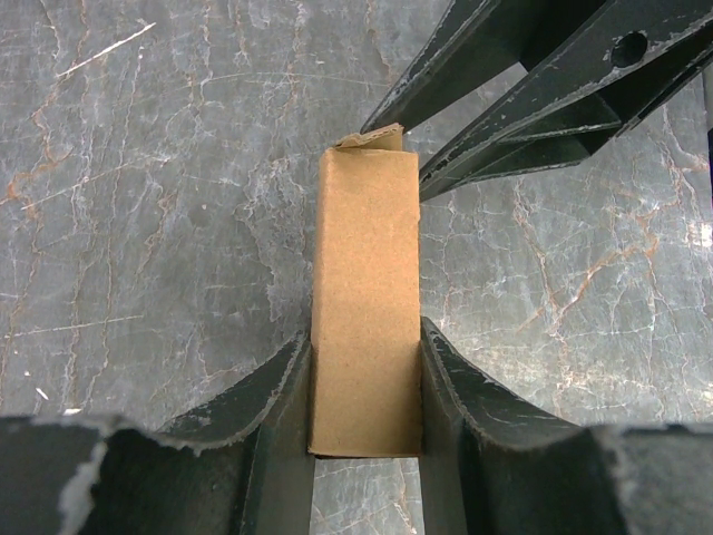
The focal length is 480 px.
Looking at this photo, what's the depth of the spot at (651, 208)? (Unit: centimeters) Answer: 28.4
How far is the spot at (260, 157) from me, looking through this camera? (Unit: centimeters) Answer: 28.4
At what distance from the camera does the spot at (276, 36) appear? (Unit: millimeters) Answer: 315
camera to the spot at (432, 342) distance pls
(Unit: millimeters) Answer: 117
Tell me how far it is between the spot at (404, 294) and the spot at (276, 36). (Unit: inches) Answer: 10.1
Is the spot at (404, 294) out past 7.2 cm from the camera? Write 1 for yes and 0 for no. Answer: 1
